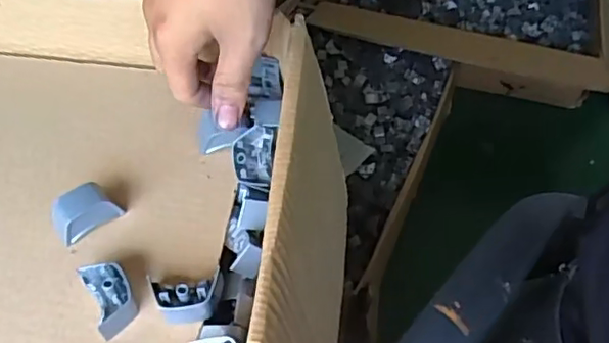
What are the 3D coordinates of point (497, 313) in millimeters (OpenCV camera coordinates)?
(141, 105, 451)

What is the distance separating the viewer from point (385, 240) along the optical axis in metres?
1.027

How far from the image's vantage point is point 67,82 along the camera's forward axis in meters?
0.450

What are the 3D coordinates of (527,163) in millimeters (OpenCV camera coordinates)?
(516, -18, 1420)

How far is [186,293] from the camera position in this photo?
1.058 feet

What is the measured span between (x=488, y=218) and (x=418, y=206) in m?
0.166

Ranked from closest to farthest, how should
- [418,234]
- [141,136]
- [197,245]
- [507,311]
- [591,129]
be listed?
[197,245]
[141,136]
[507,311]
[418,234]
[591,129]

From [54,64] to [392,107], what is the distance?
839 mm

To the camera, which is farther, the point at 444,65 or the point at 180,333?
the point at 444,65

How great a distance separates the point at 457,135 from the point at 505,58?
202 millimetres

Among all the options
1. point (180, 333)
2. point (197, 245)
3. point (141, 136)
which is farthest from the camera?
point (141, 136)

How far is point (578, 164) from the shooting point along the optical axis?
1408 mm

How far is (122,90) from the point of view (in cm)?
44.5

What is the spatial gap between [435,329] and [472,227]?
94.9 cm

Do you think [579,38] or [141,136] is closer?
[141,136]

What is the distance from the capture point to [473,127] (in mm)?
1440

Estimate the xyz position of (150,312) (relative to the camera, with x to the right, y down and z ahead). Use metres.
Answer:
(-0.083, 0.077, 0.333)

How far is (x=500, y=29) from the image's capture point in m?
1.519

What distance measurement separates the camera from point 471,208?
1365 millimetres

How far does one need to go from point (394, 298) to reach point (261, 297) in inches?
39.50

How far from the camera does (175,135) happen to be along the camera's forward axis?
0.414m

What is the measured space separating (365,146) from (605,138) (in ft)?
2.187

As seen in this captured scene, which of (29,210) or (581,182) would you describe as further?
(581,182)
